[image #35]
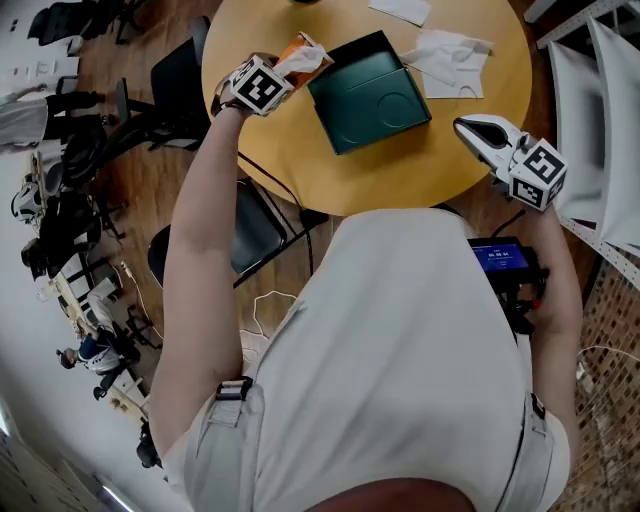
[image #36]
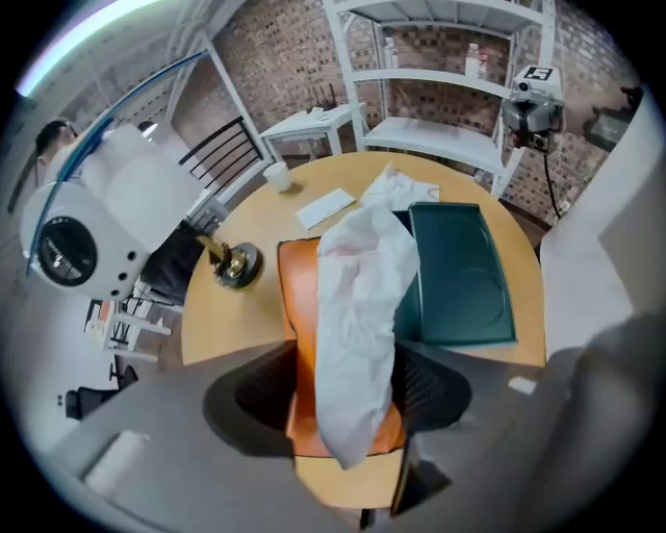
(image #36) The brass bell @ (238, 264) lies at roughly three hundred thirteen millimetres from the camera.
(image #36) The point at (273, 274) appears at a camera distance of three hundred twenty-seven millimetres.
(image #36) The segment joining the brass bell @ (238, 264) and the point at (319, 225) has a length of two hundred six millimetres.
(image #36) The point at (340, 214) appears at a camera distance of three hundred sixty-seven millimetres.
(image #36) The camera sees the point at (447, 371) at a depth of fifty-five millimetres.
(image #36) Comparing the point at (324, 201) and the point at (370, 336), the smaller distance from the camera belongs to the point at (370, 336).
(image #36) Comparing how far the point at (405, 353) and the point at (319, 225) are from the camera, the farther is the point at (319, 225).
